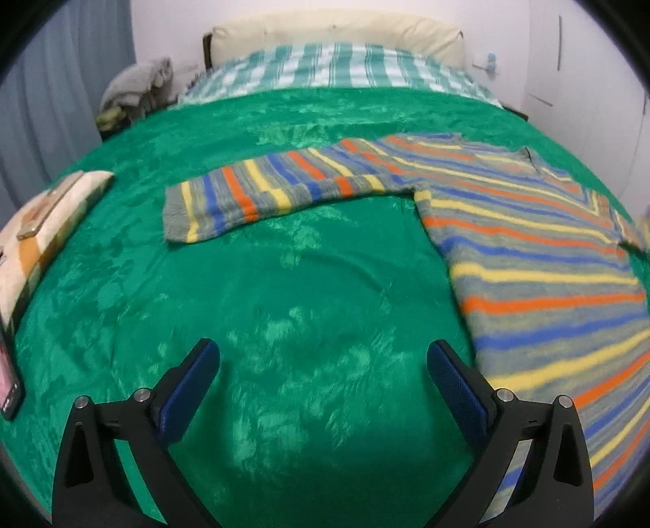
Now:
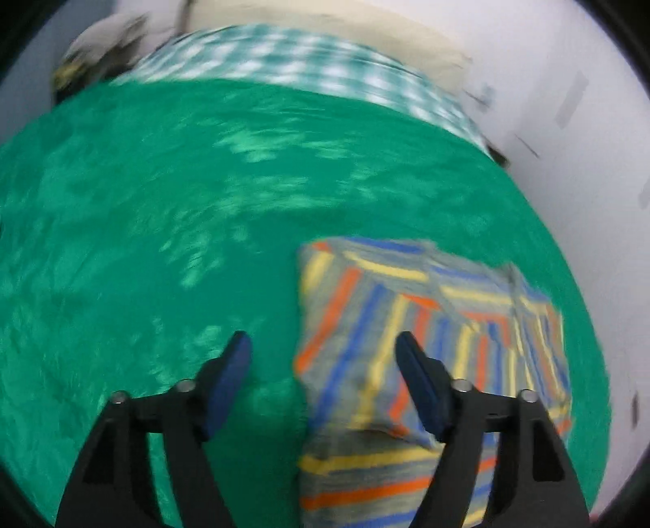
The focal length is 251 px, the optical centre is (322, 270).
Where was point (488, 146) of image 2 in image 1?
[507, 108]
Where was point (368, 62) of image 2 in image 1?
[382, 58]
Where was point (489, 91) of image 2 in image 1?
[493, 59]
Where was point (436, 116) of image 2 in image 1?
[452, 89]
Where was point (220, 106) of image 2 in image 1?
[284, 101]
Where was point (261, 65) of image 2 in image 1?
[294, 78]
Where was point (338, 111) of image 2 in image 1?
[372, 94]
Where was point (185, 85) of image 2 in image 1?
[242, 97]
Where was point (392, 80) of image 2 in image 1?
[406, 68]
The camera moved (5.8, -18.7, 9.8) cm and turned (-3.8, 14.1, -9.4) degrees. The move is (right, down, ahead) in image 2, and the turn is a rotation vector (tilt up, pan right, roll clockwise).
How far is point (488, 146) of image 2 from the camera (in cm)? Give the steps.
Match in image 1: (507, 108)
Lens distortion: too large to triangulate
Depth ≈ 119.3 cm
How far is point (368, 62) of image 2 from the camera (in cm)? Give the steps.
Match in image 1: (382, 58)
Lens distortion: too large to triangulate
Depth ≈ 88.2 cm
